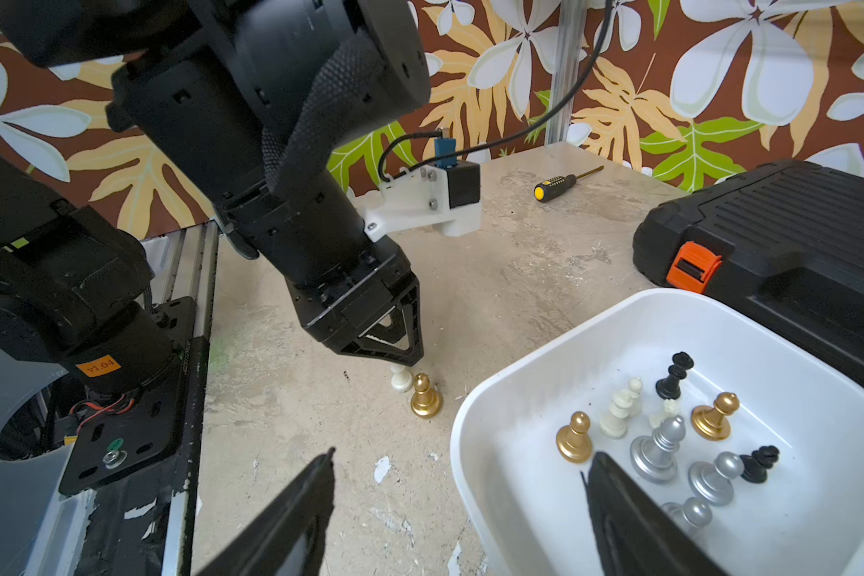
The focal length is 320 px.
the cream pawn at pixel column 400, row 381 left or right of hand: left
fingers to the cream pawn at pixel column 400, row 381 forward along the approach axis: 16 cm
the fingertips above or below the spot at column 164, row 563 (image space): above
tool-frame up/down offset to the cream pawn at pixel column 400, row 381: 11 cm down
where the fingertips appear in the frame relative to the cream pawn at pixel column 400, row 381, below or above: below
